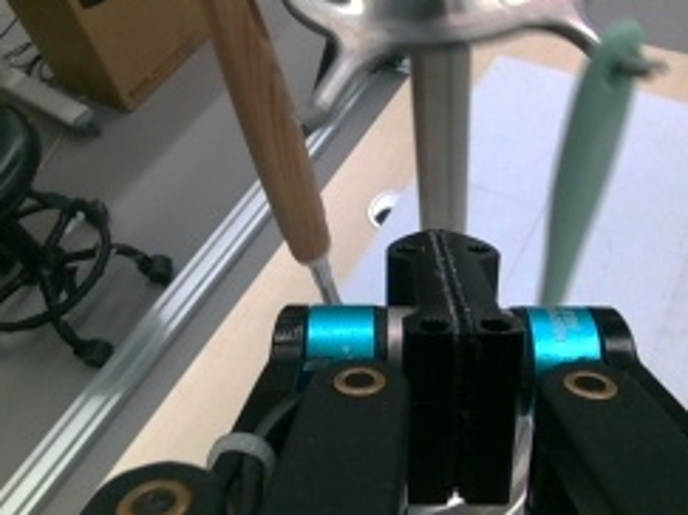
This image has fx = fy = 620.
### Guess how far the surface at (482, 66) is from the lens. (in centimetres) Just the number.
72.1

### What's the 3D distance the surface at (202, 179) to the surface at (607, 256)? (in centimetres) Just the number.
118.6

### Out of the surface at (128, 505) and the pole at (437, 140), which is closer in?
surface at (128, 505)

